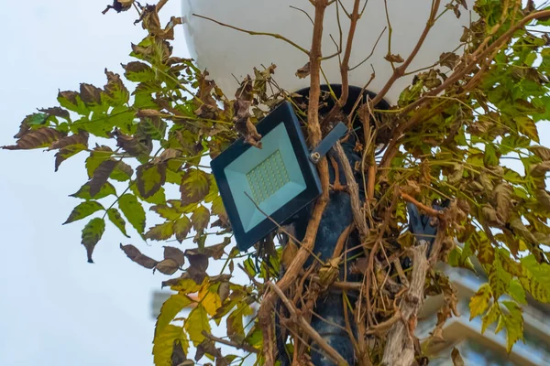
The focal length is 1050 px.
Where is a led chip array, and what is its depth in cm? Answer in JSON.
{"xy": [268, 177], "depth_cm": 181.7}
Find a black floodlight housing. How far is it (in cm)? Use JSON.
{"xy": [267, 178], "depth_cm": 181.8}
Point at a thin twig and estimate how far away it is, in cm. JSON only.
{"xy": [257, 33], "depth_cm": 184.3}
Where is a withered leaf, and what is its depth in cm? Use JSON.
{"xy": [93, 235], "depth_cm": 200.1}
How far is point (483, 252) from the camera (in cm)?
200.4
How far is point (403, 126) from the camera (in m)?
1.942
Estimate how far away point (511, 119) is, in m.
2.043
